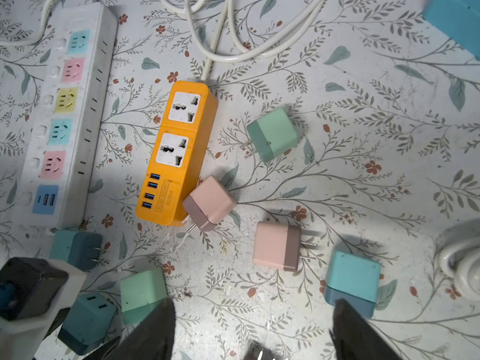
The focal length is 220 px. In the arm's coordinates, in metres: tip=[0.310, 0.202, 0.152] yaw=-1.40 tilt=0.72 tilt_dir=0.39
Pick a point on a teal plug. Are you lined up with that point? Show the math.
Teal plug: pixel (352, 279)
Going straight down, the gripper lands at: (281, 273)
Offset right in the image ≈ 0.066 m
Offset up in the image ≈ 0.000 m
Image right, in the arm's axes = (cos(yaw), sin(yaw)) = (cos(-1.40), sin(-1.40)) = (0.170, -0.985)
Image up, in the arm's axes = (-sin(yaw), cos(yaw)) = (0.985, 0.170)
Move = offset right × image right + offset up × image up = 0.066 × (0.170, -0.985) + 0.000 × (0.985, 0.170) = (0.011, -0.065) m
Target = tip + move = (0.310, 0.202) + (0.011, -0.065) = (0.321, 0.137) m
Distance to move = √(0.011² + (-0.065)²) = 0.066 m
Lined up (within 0.02 m)? 0.066 ≥ 0.02, so no
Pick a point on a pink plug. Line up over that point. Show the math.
Pink plug: pixel (276, 245)
Going straight down, the gripper lands at: (281, 273)
Offset right in the image ≈ -0.002 m
Offset up in the image ≈ 0.027 m
Image right, in the arm's axes = (cos(yaw), sin(yaw)) = (cos(-1.40), sin(-1.40)) = (0.170, -0.985)
Image up, in the arm's axes = (-sin(yaw), cos(yaw)) = (0.985, 0.170)
Move = offset right × image right + offset up × image up = -0.002 × (0.170, -0.985) + 0.027 × (0.985, 0.170) = (0.026, 0.007) m
Target = tip + move = (0.310, 0.202) + (0.026, 0.007) = (0.336, 0.209) m
Distance to move = √(0.026² + 0.007²) = 0.027 m
Lined up before the move (within 0.02 m)? 0.027 ≥ 0.02, so no
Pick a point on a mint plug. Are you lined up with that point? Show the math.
Mint plug: pixel (273, 132)
Going straight down, the gripper lands at: (281, 273)
Offset right in the image ≈ -0.004 m
Offset up in the image ≈ 0.136 m
Image right, in the arm's axes = (cos(yaw), sin(yaw)) = (cos(-1.40), sin(-1.40)) = (0.170, -0.985)
Image up, in the arm's axes = (-sin(yaw), cos(yaw)) = (0.985, 0.170)
Move = offset right × image right + offset up × image up = -0.004 × (0.170, -0.985) + 0.136 × (0.985, 0.170) = (0.133, 0.027) m
Target = tip + move = (0.310, 0.202) + (0.133, 0.027) = (0.443, 0.229) m
Distance to move = √(0.133² + 0.027²) = 0.136 m
Lined up (within 0.02 m)? 0.136 ≥ 0.02, so no
